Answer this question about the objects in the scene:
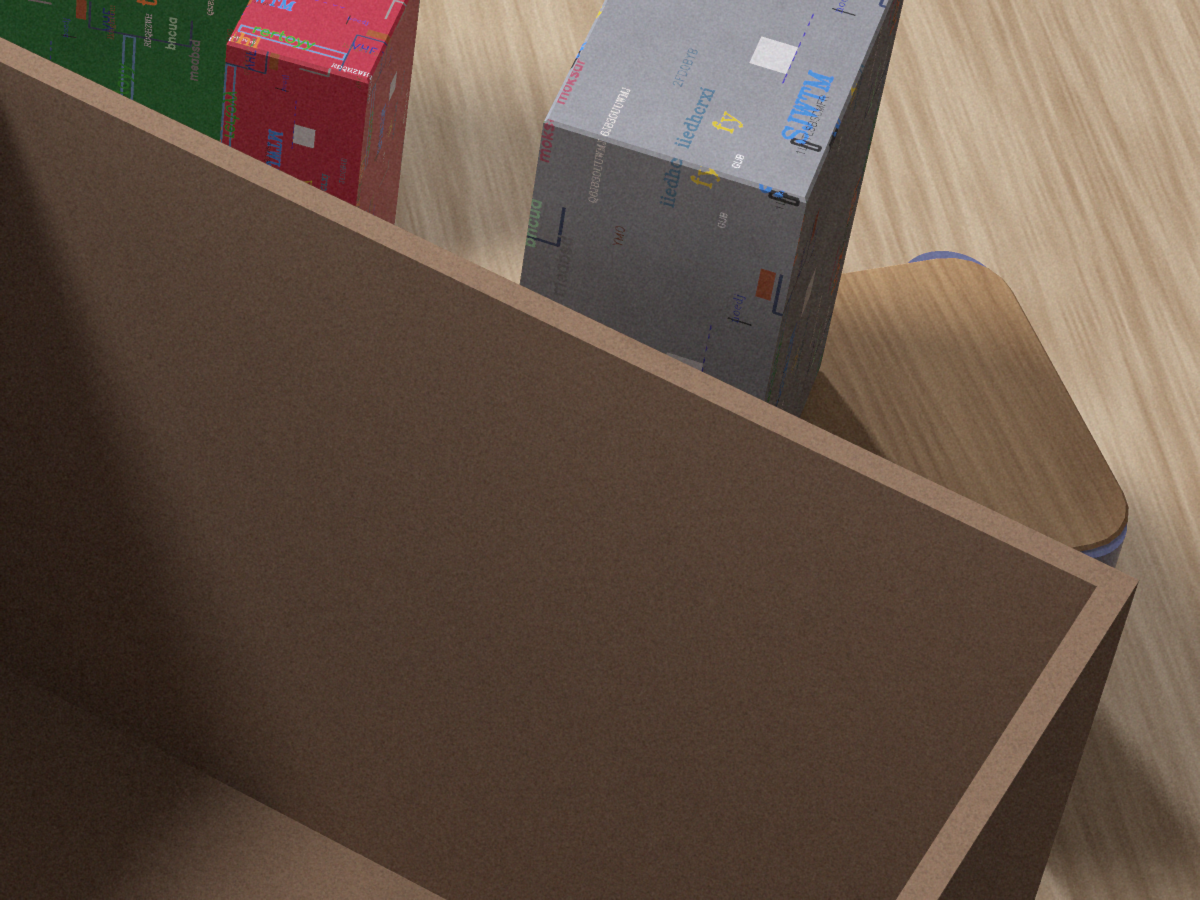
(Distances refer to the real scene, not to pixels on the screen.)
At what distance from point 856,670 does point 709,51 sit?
14.6cm

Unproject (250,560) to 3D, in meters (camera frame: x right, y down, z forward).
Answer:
(-0.087, 0.027, 1.020)

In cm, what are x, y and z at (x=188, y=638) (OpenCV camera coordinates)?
(-10.6, 4.8, 105.3)

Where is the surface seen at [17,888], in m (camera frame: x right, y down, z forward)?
(-0.150, 0.113, 1.056)

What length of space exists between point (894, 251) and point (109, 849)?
13.19 inches

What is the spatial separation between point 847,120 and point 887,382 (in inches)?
5.98

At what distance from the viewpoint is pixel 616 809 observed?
100.9cm

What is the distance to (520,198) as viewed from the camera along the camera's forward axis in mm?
1257

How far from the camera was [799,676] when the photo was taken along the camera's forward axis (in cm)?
94.3

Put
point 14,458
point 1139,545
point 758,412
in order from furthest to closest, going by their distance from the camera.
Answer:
point 1139,545 → point 14,458 → point 758,412

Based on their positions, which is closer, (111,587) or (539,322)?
(539,322)

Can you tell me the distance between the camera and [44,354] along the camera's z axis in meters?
1.009

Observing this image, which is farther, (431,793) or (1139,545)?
(1139,545)

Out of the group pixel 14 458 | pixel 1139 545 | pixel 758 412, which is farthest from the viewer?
pixel 1139 545

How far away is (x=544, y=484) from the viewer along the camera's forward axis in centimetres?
94.6

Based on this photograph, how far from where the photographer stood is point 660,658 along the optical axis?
96.4cm

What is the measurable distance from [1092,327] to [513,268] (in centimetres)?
17.7

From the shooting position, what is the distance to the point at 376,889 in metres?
1.069

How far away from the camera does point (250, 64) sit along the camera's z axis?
3.346 feet

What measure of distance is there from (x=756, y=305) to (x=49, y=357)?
0.185 meters

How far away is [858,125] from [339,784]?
22.4 centimetres

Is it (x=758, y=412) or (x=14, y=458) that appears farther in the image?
(x=14, y=458)

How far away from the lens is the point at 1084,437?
108.2cm
